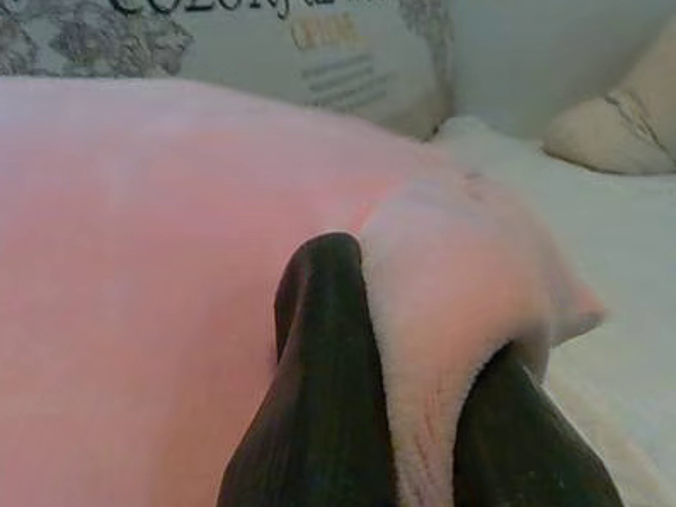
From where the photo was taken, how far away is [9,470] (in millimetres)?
89

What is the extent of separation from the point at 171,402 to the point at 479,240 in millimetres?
49

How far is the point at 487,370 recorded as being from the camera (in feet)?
0.223

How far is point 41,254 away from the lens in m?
0.123

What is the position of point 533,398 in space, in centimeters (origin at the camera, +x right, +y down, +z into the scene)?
(1.9, 1.4, 6.6)

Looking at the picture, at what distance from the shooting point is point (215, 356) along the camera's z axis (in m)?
0.104

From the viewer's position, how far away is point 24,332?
0.108 metres

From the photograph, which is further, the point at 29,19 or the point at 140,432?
the point at 29,19

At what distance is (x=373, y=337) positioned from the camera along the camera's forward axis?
7.1 cm

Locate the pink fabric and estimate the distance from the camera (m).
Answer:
(441, 273), 0.075 m

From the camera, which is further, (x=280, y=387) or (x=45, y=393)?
(x=45, y=393)

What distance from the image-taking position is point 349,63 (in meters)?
1.010

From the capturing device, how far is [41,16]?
23.30 inches

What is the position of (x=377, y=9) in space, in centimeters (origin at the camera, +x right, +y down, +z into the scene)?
(6.2, -39.3, 111.2)

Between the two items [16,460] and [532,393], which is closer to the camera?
[532,393]

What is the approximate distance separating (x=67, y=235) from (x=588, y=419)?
48.9 centimetres

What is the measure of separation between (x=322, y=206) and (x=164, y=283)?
0.030 metres

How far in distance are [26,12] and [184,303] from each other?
0.564 meters
